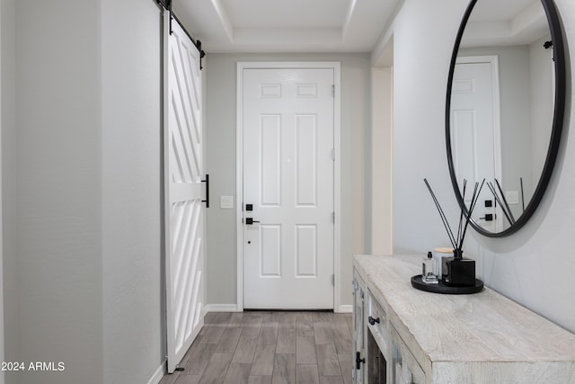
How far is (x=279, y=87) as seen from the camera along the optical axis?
388cm

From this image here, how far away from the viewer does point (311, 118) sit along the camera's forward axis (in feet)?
12.7

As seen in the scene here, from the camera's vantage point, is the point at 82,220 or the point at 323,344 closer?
the point at 82,220

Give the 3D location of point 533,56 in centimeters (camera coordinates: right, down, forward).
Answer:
(73, -40, 119)

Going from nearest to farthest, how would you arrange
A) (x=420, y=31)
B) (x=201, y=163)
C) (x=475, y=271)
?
1. (x=475, y=271)
2. (x=420, y=31)
3. (x=201, y=163)

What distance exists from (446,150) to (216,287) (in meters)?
2.70

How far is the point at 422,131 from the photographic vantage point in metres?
2.25

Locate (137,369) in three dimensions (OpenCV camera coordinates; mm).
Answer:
(-816, 959, 2176)

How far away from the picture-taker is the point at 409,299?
130 centimetres

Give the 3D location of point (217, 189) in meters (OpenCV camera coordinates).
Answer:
(-0.67, -0.03, 3.89)

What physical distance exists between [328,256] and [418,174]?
177 centimetres

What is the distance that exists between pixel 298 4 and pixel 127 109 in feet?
5.85

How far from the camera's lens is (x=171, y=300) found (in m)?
2.62

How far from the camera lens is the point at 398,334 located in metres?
1.15

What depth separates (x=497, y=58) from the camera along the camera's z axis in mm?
1391

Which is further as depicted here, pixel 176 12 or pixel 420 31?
pixel 176 12

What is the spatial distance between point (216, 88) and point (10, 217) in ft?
8.30

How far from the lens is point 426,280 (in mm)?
1462

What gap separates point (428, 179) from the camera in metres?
2.16

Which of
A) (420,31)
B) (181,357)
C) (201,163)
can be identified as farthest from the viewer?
(201,163)

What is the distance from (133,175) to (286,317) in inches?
86.9

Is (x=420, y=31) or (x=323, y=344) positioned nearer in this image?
(x=420, y=31)

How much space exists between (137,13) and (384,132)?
236cm
